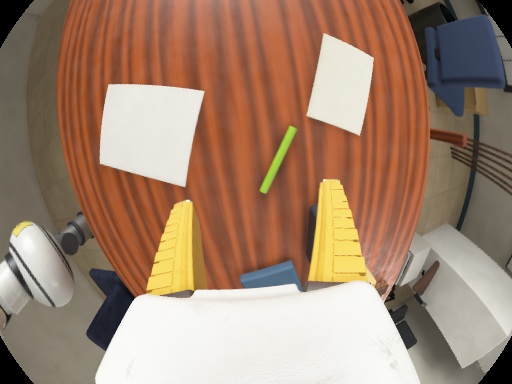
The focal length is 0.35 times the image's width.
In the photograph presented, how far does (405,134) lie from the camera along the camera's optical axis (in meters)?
0.322

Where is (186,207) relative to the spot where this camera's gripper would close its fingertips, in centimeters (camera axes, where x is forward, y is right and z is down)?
(-2.0, -6.2, 0.3)

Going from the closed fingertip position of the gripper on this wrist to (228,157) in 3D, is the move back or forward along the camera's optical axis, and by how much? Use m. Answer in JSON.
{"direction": "forward", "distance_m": 0.172}

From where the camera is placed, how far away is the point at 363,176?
360mm

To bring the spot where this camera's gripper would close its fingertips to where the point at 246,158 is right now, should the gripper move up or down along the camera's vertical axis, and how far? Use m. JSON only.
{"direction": "up", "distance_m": 0.076}

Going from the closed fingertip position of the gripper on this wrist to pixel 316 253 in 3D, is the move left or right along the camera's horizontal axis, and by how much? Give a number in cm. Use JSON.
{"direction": "right", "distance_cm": 2.7}

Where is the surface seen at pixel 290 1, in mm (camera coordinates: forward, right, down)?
(214, 74, -407)

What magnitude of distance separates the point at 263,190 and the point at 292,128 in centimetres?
13.3

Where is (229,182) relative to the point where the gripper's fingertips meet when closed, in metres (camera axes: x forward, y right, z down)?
(0.190, -0.055, -0.030)

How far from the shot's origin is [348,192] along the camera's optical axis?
14.70 inches

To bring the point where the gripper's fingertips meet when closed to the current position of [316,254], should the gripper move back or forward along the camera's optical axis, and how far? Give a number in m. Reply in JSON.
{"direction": "back", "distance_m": 0.095}

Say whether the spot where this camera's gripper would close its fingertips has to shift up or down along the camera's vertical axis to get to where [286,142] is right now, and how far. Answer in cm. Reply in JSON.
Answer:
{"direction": "up", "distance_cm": 10.2}

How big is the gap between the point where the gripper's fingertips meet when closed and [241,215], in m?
0.224

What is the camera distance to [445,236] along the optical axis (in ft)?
3.970

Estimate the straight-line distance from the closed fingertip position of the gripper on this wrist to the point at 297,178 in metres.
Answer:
0.212

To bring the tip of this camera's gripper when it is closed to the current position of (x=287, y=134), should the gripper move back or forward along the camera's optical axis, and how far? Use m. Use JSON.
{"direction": "forward", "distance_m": 0.146}

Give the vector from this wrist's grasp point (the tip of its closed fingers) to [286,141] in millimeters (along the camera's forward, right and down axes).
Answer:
(148, 56, -104)

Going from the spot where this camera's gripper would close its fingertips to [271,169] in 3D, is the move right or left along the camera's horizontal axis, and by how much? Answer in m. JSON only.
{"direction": "right", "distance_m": 0.029}
